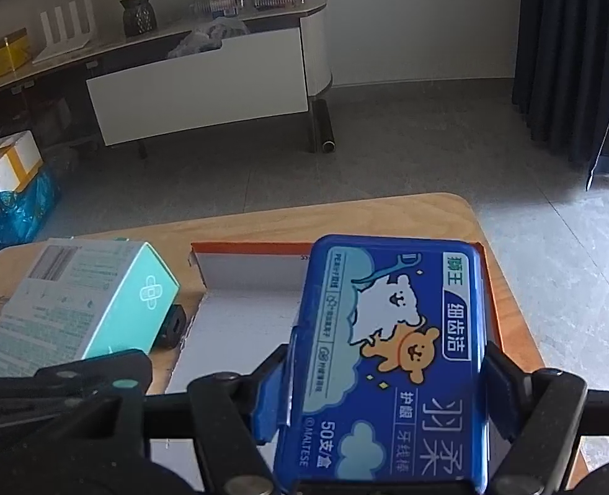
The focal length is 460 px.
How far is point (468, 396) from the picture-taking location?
10.4cm

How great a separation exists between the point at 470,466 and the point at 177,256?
13.86 inches

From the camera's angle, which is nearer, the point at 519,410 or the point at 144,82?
the point at 519,410

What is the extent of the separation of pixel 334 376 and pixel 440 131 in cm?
136.2

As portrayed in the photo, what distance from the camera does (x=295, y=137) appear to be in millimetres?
1452

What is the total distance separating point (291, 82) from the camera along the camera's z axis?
3.591 ft

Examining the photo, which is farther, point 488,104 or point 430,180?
point 488,104

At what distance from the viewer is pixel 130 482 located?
0.057 metres

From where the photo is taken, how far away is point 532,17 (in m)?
1.161

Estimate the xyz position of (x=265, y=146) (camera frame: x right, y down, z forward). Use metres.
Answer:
(-0.129, -0.316, 1.436)

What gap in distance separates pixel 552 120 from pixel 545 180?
21.3cm

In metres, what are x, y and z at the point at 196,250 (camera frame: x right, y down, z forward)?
(-0.080, 0.003, 0.336)

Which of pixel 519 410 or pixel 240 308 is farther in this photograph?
pixel 240 308

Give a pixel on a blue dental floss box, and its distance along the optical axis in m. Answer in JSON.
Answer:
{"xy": [394, 360], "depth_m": 0.114}

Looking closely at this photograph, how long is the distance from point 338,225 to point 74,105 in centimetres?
143.4

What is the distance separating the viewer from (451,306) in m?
0.119

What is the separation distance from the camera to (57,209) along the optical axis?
134.3cm

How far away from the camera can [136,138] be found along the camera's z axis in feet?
3.890
